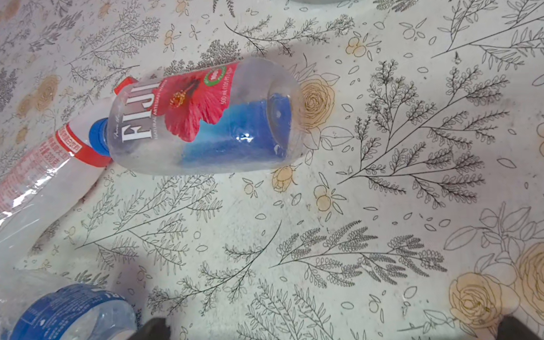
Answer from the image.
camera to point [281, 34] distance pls 11.1 inches
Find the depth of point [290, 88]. 9.6 inches
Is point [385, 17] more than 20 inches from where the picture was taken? no
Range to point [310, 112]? 9.8 inches
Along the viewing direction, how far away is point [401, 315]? 7.4 inches
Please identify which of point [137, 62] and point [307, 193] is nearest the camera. point [307, 193]
